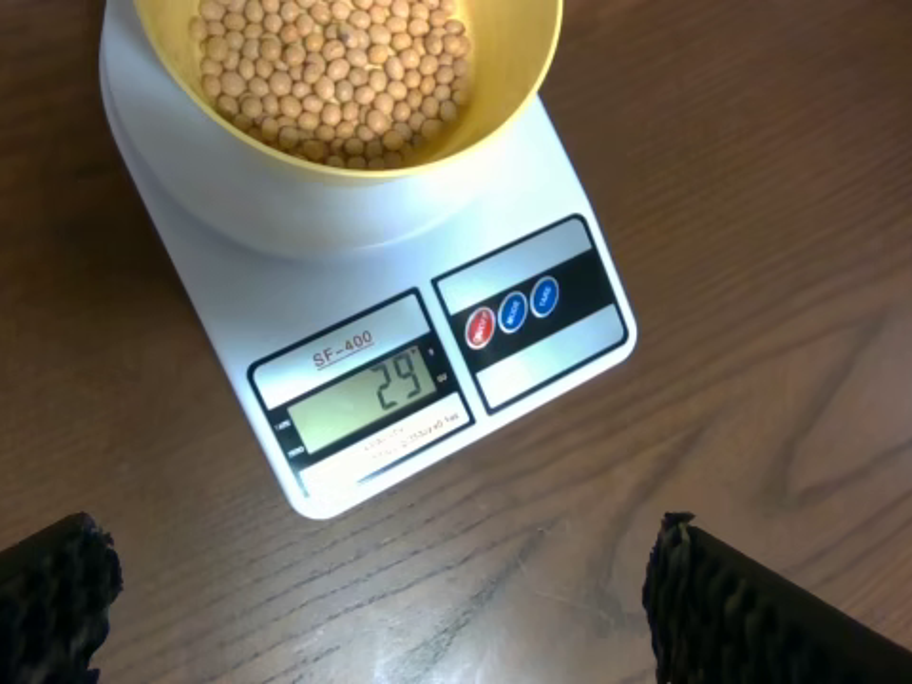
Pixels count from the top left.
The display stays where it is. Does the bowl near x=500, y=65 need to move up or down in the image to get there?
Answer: down
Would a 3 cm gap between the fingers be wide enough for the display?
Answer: yep
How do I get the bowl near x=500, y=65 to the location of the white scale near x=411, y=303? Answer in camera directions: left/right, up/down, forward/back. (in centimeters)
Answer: left by 2.8 cm, down by 7.5 cm, forward by 2.7 cm
